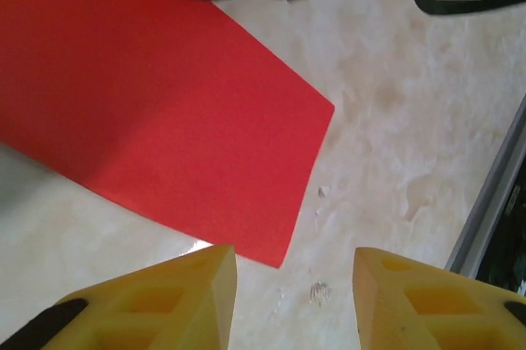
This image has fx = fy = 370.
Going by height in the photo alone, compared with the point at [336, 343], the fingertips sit higher.
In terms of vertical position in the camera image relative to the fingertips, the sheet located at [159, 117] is further up.
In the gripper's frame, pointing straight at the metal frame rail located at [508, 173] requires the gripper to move down.
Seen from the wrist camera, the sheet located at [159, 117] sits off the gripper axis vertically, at 1.1cm up.
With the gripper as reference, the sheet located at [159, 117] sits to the left.
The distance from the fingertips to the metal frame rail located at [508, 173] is 36.8cm.
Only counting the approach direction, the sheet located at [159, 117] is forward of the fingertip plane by 6.7cm.
